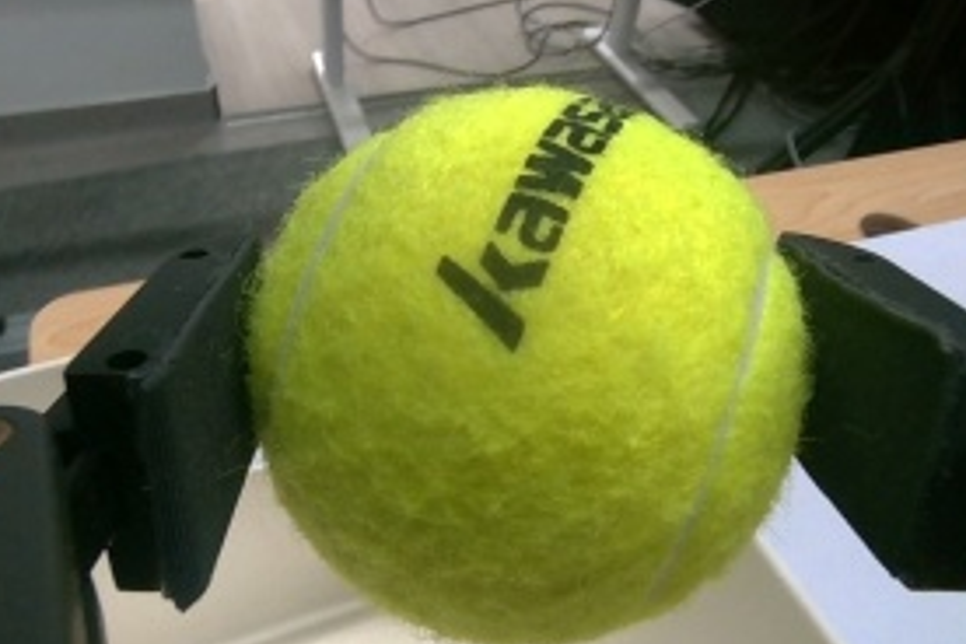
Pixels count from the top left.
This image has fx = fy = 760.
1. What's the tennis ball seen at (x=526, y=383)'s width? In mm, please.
I'd estimate 67 millimetres.
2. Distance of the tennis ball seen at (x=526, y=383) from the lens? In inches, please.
Its depth is about 3 inches.
